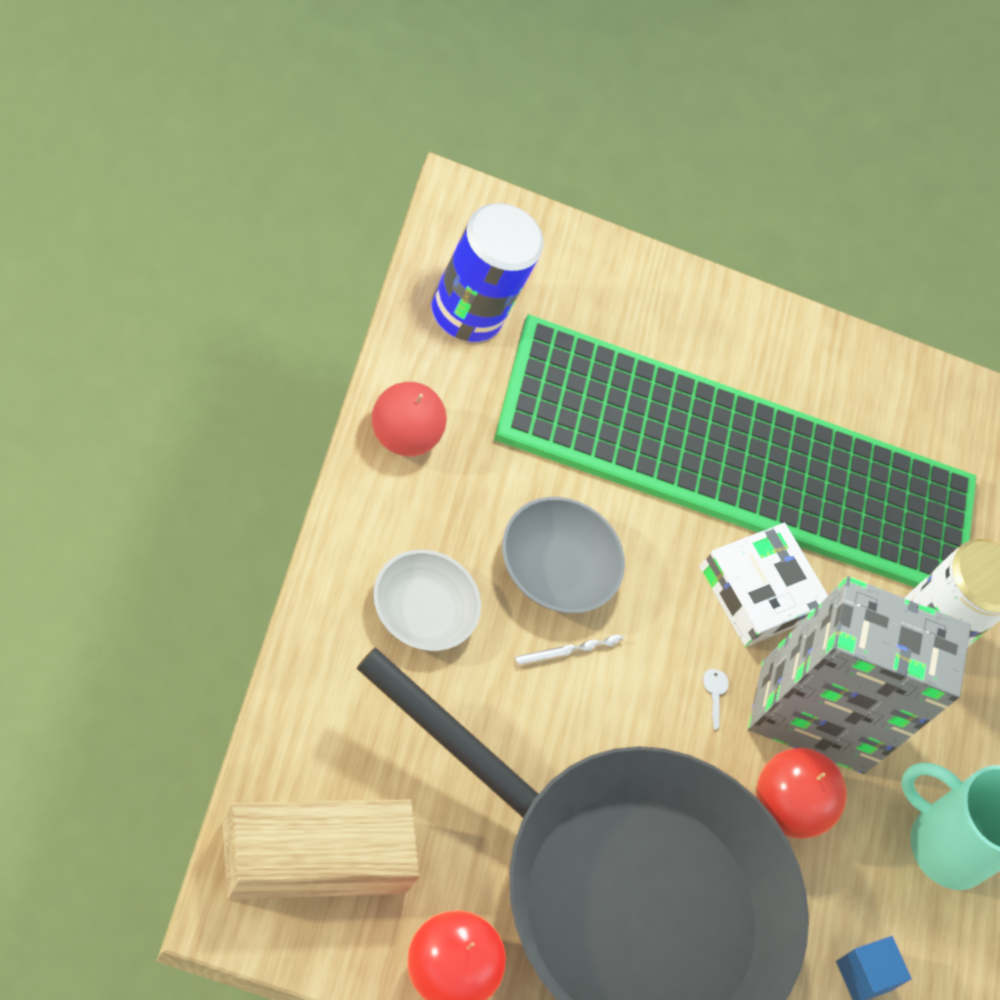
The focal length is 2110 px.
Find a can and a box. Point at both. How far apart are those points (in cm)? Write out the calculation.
Can: pixel (487, 272), depth ≈ 172.9 cm
Box: pixel (763, 584), depth ≈ 175.7 cm
Difference across the image ≈ 34.5 cm
Depth difference = 175.7 - 172.9 = 2.8 cm
Distance = √(difference across the image² + depth difference²) = √(34.5² + 2.8²) = 34.6 cm
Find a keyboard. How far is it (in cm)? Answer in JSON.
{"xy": [732, 454], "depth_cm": 182.7}
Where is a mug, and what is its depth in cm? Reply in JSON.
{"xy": [952, 828], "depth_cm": 165.8}
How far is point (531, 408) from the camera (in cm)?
178.9
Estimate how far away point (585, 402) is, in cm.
180.8
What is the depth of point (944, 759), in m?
1.766
